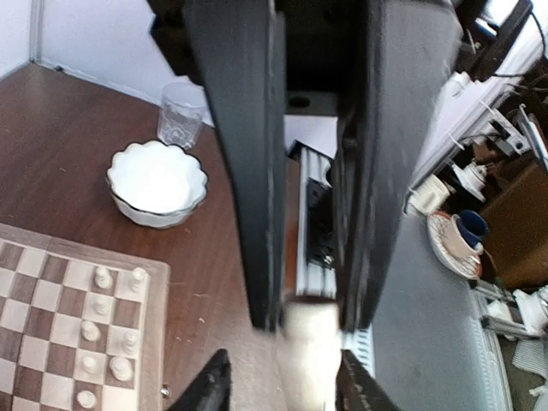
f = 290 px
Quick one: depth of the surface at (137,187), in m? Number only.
0.37
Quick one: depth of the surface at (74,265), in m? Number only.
0.25
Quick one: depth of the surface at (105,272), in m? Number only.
0.26
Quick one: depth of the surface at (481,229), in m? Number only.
0.59
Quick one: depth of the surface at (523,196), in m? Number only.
2.00
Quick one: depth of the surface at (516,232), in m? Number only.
1.97
